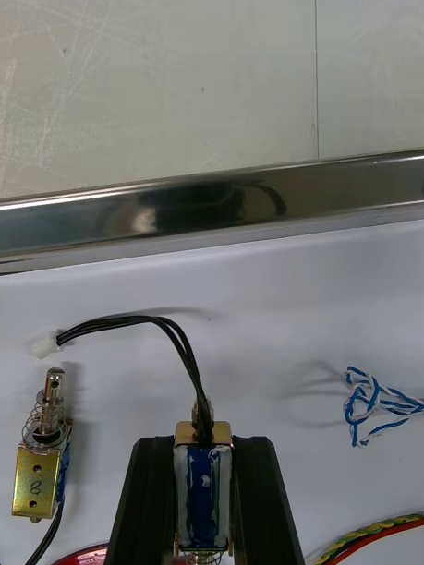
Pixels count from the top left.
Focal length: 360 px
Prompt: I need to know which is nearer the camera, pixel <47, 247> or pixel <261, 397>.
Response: pixel <47, 247>

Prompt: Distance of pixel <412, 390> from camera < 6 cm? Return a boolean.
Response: false

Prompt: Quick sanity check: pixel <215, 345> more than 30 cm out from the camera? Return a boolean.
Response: false

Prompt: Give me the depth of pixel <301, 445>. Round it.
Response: approximately 14 cm

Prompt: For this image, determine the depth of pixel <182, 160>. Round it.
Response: approximately 10 cm

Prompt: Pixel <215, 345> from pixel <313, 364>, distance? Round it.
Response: approximately 4 cm

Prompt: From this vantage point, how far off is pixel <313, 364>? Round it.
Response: approximately 13 cm

